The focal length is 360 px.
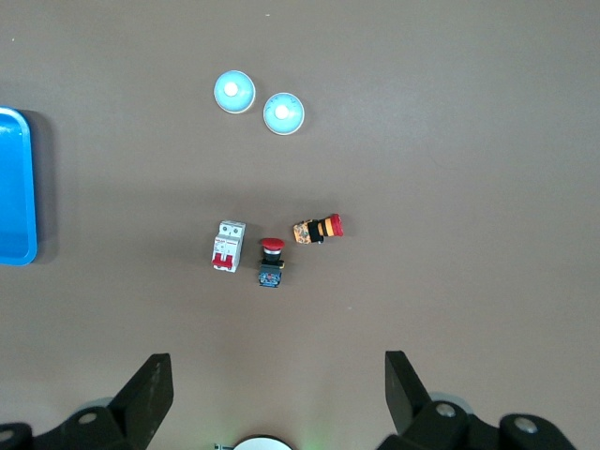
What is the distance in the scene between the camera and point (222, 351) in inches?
26.49

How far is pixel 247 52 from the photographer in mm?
561

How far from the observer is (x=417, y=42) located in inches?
21.55

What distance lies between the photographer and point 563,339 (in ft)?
2.100

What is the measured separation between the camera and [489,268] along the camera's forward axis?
2.028 ft

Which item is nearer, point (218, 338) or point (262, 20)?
point (262, 20)

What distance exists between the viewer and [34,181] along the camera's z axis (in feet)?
2.024

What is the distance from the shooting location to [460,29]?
54.1 cm

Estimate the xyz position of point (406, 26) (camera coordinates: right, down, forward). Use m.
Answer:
(0.157, -0.302, 0.543)

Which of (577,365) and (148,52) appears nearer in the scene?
(148,52)

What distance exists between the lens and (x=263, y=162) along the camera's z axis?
23.47 inches

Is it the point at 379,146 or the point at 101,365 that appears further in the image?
the point at 101,365

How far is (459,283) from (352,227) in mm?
212

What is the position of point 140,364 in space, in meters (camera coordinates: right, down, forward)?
(-0.309, 0.263, 0.687)

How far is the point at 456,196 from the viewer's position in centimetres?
59.4

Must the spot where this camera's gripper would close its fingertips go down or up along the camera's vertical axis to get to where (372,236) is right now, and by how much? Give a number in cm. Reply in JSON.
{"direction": "up", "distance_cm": 4.3}

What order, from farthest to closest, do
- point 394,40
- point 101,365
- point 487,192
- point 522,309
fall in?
point 101,365 → point 522,309 → point 487,192 → point 394,40

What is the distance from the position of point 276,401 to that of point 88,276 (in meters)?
0.419

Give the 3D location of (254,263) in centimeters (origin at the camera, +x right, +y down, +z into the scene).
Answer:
(-8.3, 6.5, 63.4)

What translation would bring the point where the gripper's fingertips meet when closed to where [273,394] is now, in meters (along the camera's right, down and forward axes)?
(-0.045, 0.260, 0.524)

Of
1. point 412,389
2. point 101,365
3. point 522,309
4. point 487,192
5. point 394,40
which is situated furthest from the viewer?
point 101,365

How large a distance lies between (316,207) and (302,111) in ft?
0.513

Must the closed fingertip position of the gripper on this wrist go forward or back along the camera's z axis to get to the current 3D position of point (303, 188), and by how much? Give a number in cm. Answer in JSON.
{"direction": "forward", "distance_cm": 43.9}

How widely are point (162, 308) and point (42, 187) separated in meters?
0.294

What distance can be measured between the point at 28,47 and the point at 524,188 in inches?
32.56

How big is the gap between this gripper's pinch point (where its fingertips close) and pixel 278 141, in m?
0.469

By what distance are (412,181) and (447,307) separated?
0.235 meters
